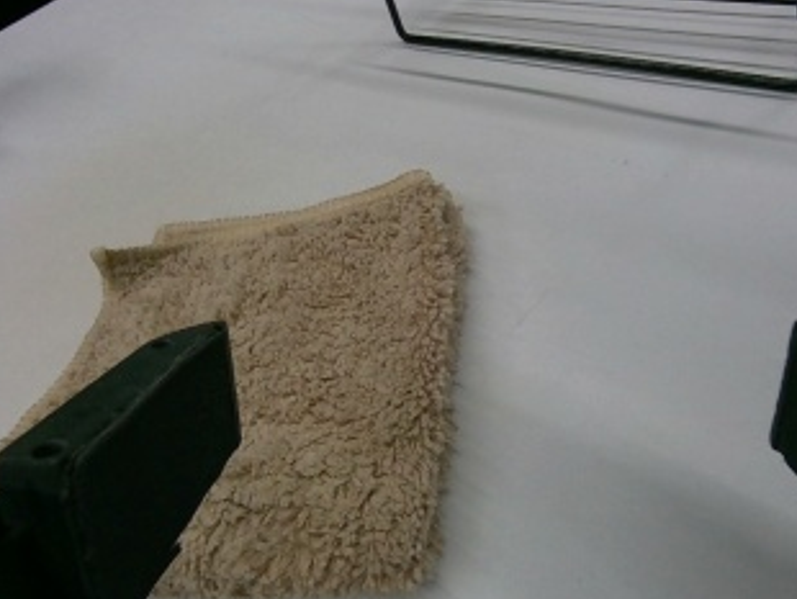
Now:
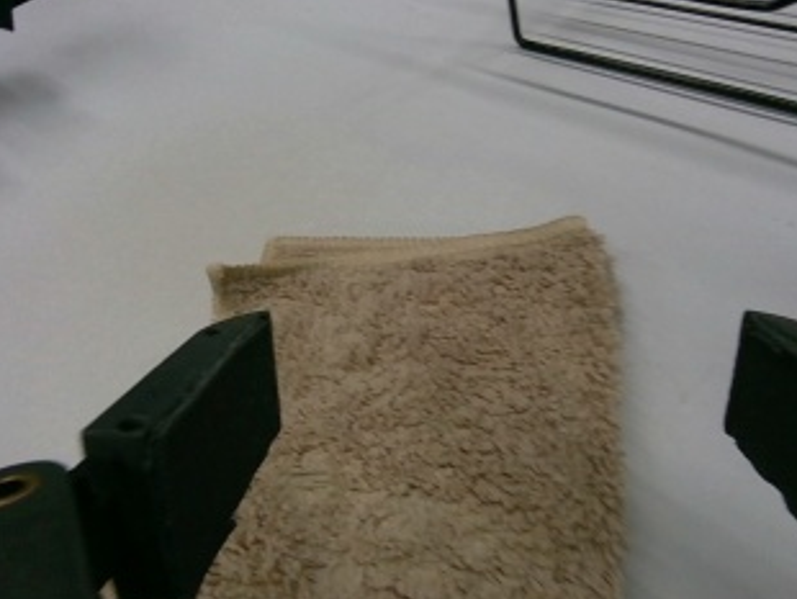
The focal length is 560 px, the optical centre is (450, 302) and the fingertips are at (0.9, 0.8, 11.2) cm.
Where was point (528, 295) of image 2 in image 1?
[377, 244]
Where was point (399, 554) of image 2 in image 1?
[239, 469]
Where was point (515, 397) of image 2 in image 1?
[357, 330]
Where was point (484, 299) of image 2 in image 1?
[337, 251]
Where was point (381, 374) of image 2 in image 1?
[244, 326]
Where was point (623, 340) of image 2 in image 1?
[462, 274]
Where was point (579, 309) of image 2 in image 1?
[418, 249]
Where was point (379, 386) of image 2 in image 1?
[241, 337]
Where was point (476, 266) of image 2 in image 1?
[332, 224]
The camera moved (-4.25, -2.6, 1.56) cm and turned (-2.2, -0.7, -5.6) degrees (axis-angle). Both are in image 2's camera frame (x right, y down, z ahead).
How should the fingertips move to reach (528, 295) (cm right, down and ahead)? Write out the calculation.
In image 1: (377, 244)
Lens distortion: small
With the camera's turn undone = (377, 244) rotated by (2.2, 0.7, 5.6) degrees = (391, 216)
Parallax in x = 391 - 528 = -137 px
Pixels from centre = 391 - 450 = -59 px
Depth = (focal length * move right - pixels from centre * move ahead) / parallax = (560 * (-4.25) - (-59) * 1.56) / (-137) = (-2380 - (-92.04)) / (-137) = -2287.96 / (-137) = 16.7 cm
Right of the camera = (x - centre x) * depth / focal length = (528 - 450) * 16.7 / 560 = 2.3 cm
Down from the camera = (y - centre y) * depth / focal length = (295 - 302) * 16.7 / 560 = -0.2 cm
Offset = (right, down, depth) - fingertips = (2.3, -0.2, 16.7) - (0.9, 0.8, 11.2) = (1.4, -1.0, 5.5) cm
Is that point where the fingertips would close? no
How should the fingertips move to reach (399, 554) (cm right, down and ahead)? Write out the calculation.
In image 1: (239, 469)
Lens distortion: small
With the camera's turn undone = (239, 469) rotated by (2.2, 0.7, 5.6) degrees = (235, 425)
Parallax in x = 235 - 399 = -164 px
Pixels from centre = 235 - 450 = -215 px
Depth = (focal length * move right - pixels from centre * move ahead) / parallax = (560 * (-4.25) - (-215) * 1.56) / (-164) = (-2380 - (-335.4)) / (-164) = -2044.6 / (-164) = 12.5 cm
Right of the camera = (x - centre x) * depth / focal length = (399 - 450) * 12.5 / 560 = -1.1 cm
Down from the camera = (y - centre y) * depth / focal length = (554 - 302) * 12.5 / 560 = 5.6 cm
Offset = (right, down, depth) - fingertips = (-1.1, 5.6, 12.5) - (0.9, 0.8, 11.2) = (-2.0, 4.8, 1.3) cm
Is that point where the fingertips would close? no
